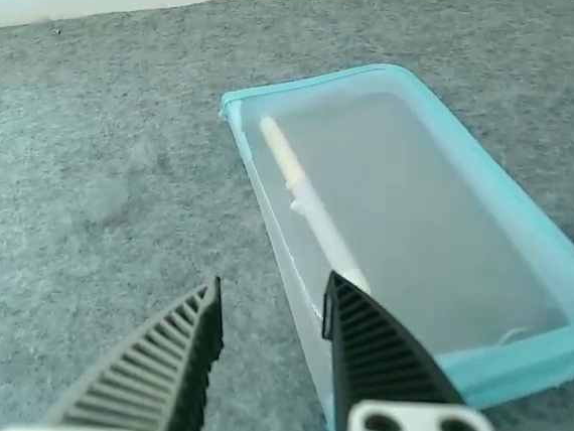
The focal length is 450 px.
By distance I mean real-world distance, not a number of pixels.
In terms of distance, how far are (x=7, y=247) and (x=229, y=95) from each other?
16.5 centimetres

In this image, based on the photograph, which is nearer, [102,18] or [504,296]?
[504,296]

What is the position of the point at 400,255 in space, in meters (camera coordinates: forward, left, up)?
(0.232, -0.057, -0.020)

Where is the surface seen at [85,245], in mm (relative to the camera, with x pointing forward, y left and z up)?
(254, 114, -17)

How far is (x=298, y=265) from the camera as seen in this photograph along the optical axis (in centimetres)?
23.3

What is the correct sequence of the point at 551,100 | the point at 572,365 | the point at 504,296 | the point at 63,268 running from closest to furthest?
the point at 572,365 → the point at 504,296 → the point at 63,268 → the point at 551,100

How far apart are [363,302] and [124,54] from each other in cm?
32.7

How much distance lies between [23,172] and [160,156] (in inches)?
3.61

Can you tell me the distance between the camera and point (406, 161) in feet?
0.878

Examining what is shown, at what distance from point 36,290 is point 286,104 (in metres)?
0.187

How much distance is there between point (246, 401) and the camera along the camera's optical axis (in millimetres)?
196

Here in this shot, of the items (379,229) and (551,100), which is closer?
(379,229)

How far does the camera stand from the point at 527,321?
206 millimetres

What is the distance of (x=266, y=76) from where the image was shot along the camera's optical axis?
0.329 m

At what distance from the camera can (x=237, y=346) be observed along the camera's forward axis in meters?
0.211

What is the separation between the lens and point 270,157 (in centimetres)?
27.9

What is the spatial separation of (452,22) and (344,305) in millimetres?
300

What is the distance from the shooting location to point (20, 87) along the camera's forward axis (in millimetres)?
351

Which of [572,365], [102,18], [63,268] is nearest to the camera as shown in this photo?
[572,365]

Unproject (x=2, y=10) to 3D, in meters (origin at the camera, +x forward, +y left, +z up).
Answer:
(0.405, 0.260, 0.187)

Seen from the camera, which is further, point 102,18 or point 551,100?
point 102,18

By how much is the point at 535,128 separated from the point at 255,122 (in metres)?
0.169

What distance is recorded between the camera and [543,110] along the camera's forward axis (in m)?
0.281
